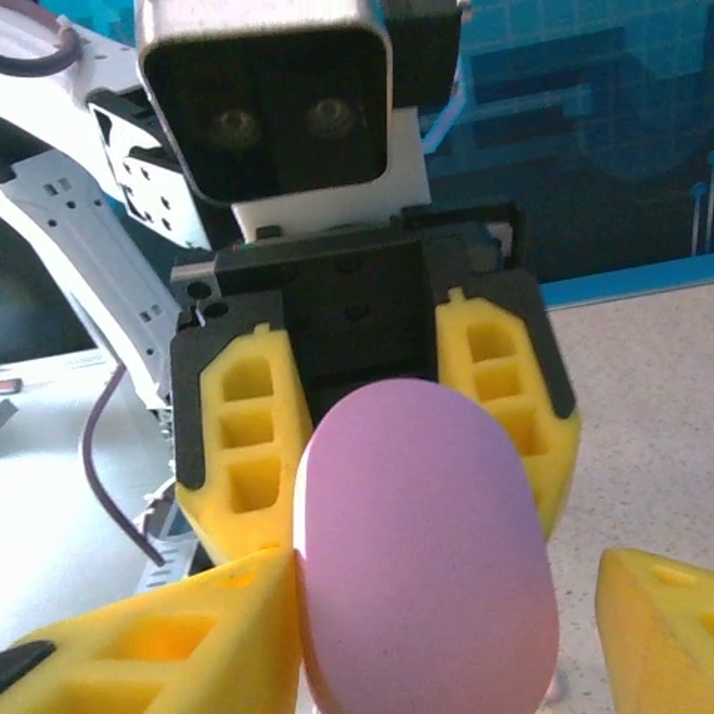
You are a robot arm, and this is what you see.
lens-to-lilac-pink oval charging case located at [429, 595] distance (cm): 8.3
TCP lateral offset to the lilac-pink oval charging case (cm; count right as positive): -0.4
